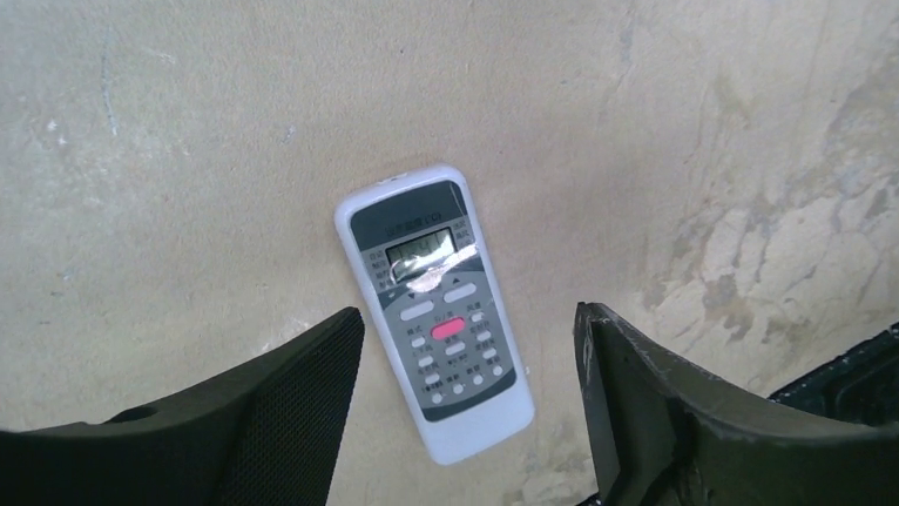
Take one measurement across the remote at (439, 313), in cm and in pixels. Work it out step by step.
Physical size ~ 5.2 cm
Edges: (380, 336), (498, 291)
Apparent size = sqrt((498 - 380)**2 + (336 - 291)**2) = 126 px
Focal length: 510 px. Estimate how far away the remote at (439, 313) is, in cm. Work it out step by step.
Depth = focal length * physical size / apparent size = 510 * 5.2 / 126 = 21.0 cm
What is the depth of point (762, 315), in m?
0.300
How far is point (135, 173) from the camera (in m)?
0.176
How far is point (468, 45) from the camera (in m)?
0.206
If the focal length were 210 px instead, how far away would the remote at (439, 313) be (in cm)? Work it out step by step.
Depth = focal length * physical size / apparent size = 210 * 5.2 / 126 = 8.7 cm
